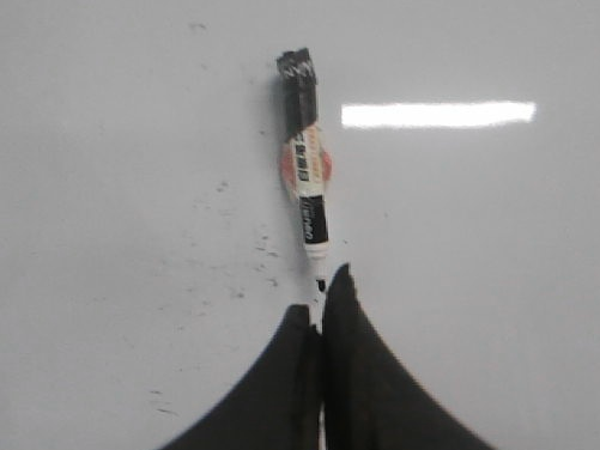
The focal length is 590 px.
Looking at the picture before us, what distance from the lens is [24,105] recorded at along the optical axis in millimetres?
350

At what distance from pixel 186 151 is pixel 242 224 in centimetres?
5.5

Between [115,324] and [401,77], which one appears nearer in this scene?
[401,77]

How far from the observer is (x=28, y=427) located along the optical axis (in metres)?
0.385

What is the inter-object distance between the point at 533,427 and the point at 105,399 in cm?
27.6

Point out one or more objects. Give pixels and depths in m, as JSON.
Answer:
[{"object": "whiteboard", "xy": [541, 311], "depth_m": 0.372}, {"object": "marker", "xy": [304, 178], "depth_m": 0.333}]

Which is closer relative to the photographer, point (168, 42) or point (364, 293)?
point (168, 42)

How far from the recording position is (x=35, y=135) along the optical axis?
1.159 ft

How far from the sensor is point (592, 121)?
35.1 cm

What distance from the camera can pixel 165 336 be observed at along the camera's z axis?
375 mm

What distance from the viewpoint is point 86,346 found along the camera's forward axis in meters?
0.376

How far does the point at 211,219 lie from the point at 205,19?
117 mm

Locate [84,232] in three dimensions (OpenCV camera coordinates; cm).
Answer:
(-13.0, 0.5, 36.3)

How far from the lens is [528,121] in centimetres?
35.2

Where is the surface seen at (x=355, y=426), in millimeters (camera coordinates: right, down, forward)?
(8, 27, 81)

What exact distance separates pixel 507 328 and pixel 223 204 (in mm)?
197

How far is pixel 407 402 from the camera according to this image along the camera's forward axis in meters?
0.083
